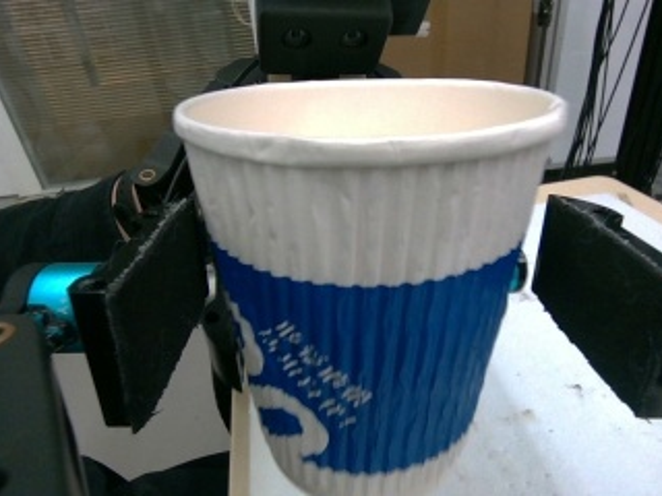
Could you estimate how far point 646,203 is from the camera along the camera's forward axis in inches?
24.49

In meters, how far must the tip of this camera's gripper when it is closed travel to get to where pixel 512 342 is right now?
0.338

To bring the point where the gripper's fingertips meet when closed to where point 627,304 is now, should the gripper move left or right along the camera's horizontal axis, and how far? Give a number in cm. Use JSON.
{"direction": "right", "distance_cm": 4.3}

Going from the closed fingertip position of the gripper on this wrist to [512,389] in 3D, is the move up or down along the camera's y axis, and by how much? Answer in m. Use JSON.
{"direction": "down", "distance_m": 0.107}

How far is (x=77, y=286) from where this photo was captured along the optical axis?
7.0cm

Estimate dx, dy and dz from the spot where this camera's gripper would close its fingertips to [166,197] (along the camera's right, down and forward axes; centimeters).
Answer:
(-6.0, -2.2, 2.6)

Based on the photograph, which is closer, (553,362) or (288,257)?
(288,257)

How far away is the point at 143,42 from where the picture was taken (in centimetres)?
218.2

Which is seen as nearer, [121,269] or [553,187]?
[121,269]

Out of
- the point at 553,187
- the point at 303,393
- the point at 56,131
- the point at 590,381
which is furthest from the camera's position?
the point at 56,131

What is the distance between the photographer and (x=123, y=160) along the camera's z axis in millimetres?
2461

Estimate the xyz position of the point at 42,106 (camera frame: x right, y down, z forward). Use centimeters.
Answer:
(-144.2, -70.9, 224.4)

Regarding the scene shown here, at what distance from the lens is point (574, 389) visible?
1.152 feet

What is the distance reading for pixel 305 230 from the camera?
0.230 ft

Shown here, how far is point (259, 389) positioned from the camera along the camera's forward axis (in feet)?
0.320

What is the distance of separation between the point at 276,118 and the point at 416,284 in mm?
63

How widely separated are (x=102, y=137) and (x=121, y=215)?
7.990ft

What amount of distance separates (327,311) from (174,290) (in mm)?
32

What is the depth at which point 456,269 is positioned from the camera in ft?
0.243

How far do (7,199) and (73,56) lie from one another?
2.883 feet

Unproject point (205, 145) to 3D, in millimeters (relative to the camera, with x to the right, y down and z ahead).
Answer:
(-20, -17, 73)

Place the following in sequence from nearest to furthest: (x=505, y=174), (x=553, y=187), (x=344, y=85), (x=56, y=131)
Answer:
(x=505, y=174), (x=344, y=85), (x=553, y=187), (x=56, y=131)

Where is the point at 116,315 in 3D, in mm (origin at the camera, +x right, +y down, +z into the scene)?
(-33, 11, 70)

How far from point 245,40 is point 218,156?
2457 mm

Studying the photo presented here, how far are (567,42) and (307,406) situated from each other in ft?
7.198

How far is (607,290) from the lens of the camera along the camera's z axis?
84mm
